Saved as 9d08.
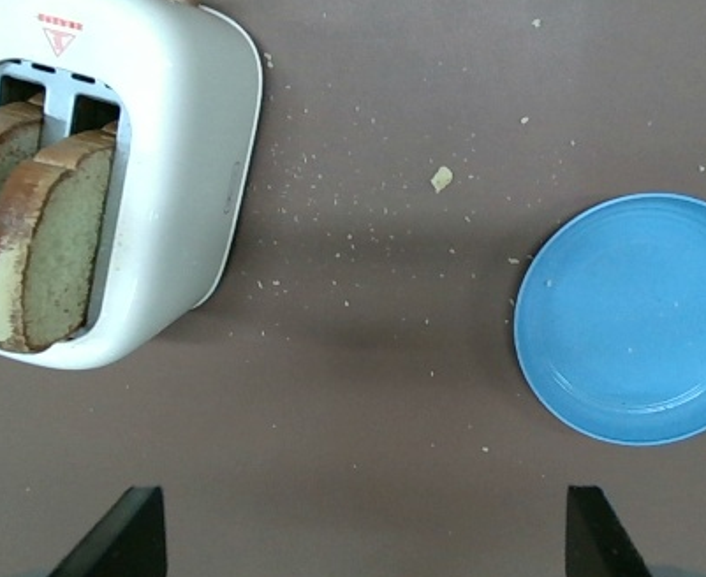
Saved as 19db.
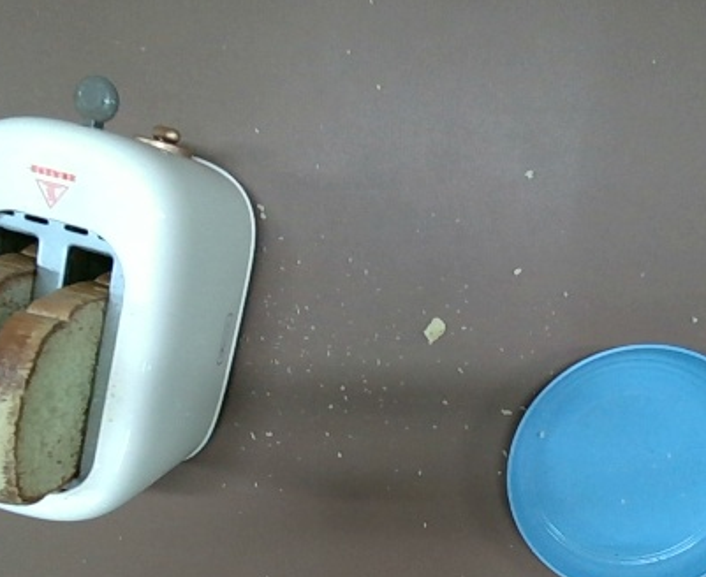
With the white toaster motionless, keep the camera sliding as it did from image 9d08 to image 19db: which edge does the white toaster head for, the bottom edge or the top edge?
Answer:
the bottom edge
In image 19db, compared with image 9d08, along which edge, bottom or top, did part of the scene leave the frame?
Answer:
bottom
